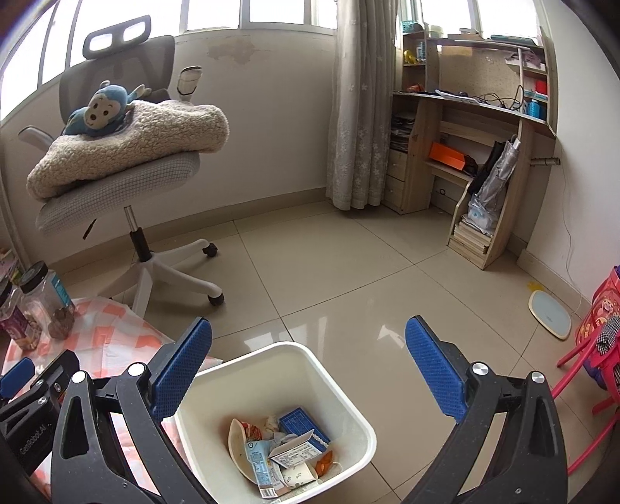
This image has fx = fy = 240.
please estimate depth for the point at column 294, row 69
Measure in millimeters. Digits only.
994
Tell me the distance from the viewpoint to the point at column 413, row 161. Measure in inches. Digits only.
46.0
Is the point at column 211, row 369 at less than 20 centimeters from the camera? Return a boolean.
False
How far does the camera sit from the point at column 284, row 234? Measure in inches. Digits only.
45.1
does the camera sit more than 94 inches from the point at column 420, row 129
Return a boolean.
False
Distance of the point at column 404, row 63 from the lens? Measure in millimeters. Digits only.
1125
